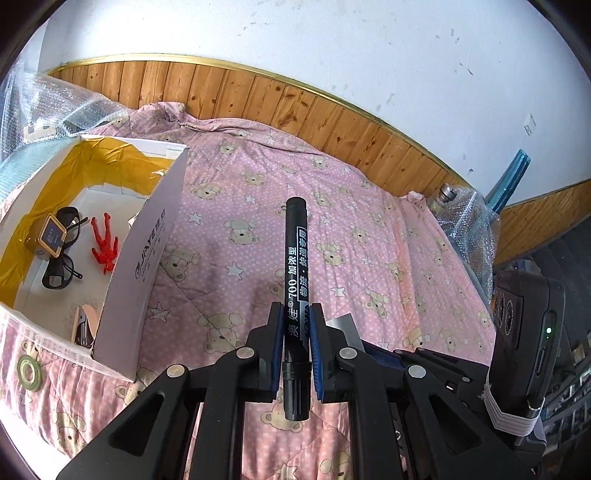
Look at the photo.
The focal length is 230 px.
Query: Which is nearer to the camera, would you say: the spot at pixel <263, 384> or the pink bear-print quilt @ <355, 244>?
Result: The spot at pixel <263, 384>
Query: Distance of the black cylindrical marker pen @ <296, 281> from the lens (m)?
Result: About 0.124m
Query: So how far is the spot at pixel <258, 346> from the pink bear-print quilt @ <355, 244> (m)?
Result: About 0.436m
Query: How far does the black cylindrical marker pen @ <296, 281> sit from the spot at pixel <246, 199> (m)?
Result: About 0.363m
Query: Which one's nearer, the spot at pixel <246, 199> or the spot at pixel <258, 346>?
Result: The spot at pixel <258, 346>
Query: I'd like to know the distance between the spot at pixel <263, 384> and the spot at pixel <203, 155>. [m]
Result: About 0.541m
